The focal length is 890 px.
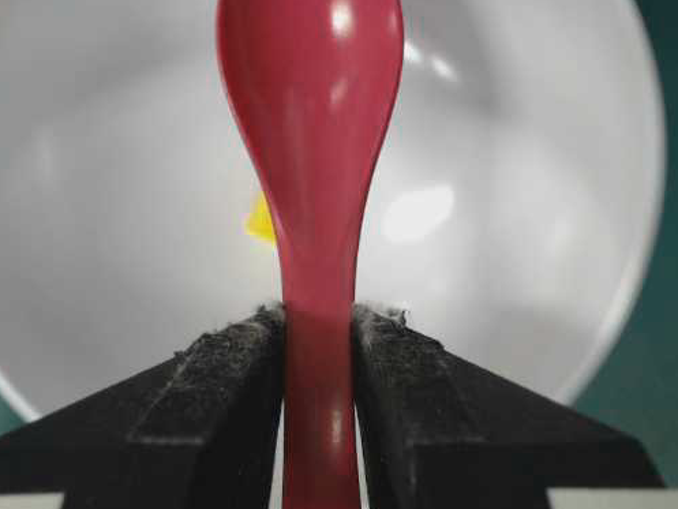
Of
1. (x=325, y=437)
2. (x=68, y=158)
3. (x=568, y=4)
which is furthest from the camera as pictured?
(x=68, y=158)

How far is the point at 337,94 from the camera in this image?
0.17 metres

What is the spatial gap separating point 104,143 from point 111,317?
0.146 ft

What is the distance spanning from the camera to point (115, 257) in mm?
230

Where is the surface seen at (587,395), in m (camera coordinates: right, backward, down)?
(0.072, -0.256, 0.041)

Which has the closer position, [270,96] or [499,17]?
[270,96]

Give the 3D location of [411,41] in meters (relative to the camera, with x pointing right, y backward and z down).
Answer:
(0.018, -0.226, -0.054)

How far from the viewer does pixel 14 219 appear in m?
0.21

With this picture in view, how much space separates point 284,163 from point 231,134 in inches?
2.79

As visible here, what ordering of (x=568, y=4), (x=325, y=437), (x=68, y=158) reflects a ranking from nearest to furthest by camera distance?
(x=325, y=437) < (x=568, y=4) < (x=68, y=158)

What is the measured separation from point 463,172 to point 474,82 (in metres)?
0.02

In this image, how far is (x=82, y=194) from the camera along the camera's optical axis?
22.5 centimetres

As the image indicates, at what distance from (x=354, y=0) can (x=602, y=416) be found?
0.483ft

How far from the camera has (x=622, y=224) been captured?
18.6 centimetres

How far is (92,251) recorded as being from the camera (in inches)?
8.88

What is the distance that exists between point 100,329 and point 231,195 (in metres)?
0.05

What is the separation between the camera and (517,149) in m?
0.22

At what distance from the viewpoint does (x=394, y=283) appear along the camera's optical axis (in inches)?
9.38

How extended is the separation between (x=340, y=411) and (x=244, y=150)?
101 millimetres

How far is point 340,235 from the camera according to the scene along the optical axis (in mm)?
167

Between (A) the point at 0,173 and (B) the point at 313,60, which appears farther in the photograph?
(A) the point at 0,173

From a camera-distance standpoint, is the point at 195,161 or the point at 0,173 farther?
the point at 195,161

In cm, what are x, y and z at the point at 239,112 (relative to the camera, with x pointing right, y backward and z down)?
(-1.9, -17.1, -2.7)
